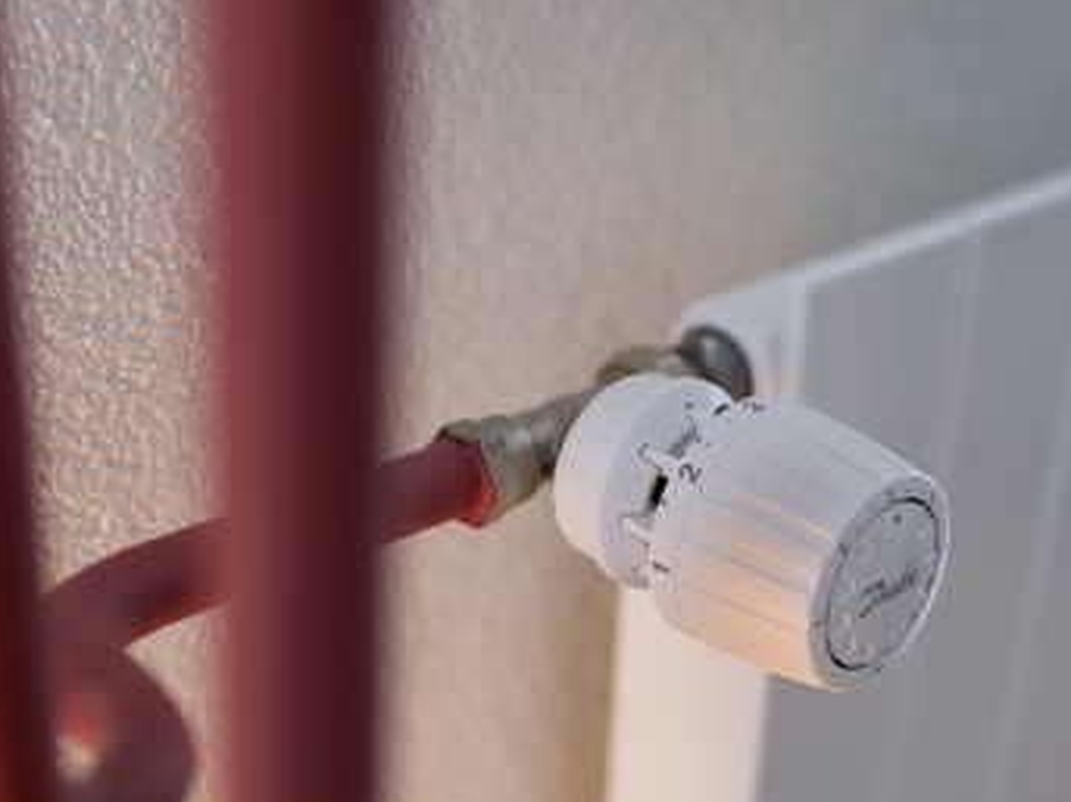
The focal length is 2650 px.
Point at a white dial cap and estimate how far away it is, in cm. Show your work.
Location: (769, 532)
Edges: (569, 438), (928, 606)
Size in the image = √((928 − 569)² + (606 − 438)²) = 396 px
True size ≈ 7.9 cm
Depth = focal length × true size / size in the image = 2650 × 7.9 / 396 = 52.9 cm
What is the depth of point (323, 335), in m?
0.338
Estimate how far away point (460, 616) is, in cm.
69.5
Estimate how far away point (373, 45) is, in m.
0.329
